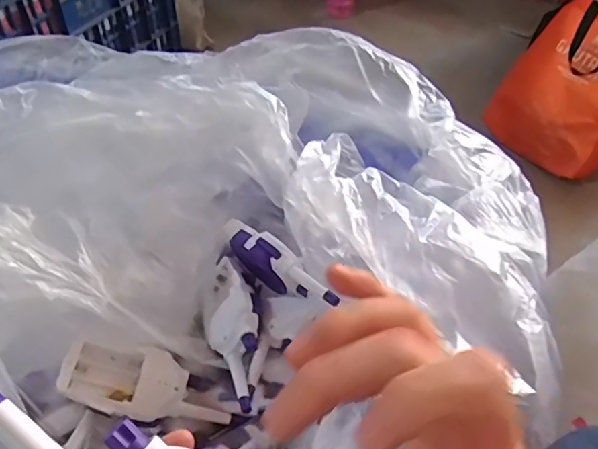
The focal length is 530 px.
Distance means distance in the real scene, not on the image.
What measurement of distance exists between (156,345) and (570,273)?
1.418ft

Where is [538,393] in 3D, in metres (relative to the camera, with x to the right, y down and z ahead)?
(0.172, 0.121, 0.384)

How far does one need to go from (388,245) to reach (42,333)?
305mm

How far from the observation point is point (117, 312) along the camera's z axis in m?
0.466

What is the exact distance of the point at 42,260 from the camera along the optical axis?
0.436 meters

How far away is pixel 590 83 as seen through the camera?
3.677ft

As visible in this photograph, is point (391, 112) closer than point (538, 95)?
Yes

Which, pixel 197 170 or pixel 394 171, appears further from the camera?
pixel 394 171

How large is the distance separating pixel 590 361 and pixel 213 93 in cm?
48.7

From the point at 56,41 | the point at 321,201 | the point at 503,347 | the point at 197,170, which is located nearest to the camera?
the point at 503,347

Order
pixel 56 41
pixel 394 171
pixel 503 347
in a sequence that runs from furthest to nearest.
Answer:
pixel 56 41 → pixel 394 171 → pixel 503 347

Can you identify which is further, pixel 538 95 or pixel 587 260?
pixel 538 95

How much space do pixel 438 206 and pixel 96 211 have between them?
32.2 centimetres

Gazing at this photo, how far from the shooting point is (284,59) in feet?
1.867

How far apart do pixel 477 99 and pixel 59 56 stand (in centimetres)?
134.3

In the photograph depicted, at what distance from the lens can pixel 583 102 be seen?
44.79 inches

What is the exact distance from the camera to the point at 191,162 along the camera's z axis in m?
0.528

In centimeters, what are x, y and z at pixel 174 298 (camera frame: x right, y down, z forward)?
(-12.2, 7.2, 51.5)

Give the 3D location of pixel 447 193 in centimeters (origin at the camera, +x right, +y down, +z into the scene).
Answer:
(14.3, -3.0, 51.4)

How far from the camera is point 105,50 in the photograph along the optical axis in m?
0.761

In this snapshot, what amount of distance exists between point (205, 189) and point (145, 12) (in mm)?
1037

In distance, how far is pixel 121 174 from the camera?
515 millimetres

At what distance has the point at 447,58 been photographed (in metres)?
1.676
